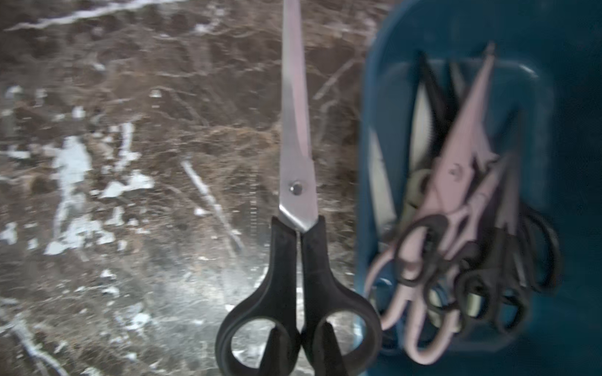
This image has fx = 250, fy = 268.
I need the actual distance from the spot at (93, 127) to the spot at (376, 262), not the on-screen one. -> About 255 millimetres
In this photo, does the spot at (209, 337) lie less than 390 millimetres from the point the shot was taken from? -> Yep
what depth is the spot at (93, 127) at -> About 210 millimetres
